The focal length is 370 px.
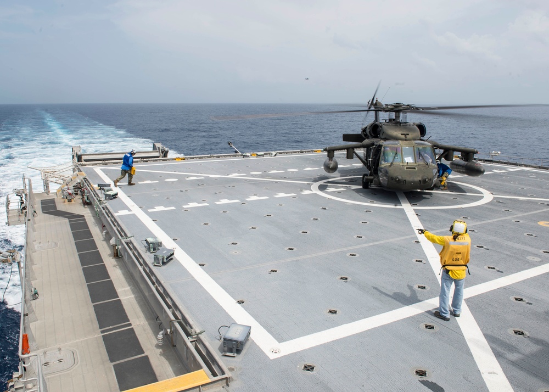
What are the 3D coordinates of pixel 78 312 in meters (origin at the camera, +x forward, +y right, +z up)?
(7.54, -3.95, -2.35)

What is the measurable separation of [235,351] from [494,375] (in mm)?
3620

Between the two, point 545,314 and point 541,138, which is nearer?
point 545,314

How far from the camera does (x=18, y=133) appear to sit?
64.3 meters

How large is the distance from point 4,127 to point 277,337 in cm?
9474

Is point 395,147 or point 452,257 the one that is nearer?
point 452,257

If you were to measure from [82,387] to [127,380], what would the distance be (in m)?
0.63

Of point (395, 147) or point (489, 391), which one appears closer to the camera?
point (489, 391)

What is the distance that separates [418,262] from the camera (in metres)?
9.02

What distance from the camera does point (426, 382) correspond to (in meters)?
5.00

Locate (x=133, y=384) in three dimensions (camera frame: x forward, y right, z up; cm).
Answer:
(550, -207, -276)

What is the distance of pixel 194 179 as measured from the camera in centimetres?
1889

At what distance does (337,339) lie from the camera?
5965 mm

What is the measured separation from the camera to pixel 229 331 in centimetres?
565

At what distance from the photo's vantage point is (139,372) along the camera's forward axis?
5746 mm

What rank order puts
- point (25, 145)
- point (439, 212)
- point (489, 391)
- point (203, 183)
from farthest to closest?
point (25, 145) > point (203, 183) > point (439, 212) > point (489, 391)

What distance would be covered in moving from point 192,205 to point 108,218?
3635 mm

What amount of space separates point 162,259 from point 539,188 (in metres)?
17.8

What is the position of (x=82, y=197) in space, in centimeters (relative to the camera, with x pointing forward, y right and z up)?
(1652, -849, -6)

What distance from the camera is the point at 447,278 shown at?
644 cm

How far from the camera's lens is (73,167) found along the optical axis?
2130cm

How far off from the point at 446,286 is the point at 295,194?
32.2 feet

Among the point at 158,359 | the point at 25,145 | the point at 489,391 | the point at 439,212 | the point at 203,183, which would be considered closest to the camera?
the point at 489,391
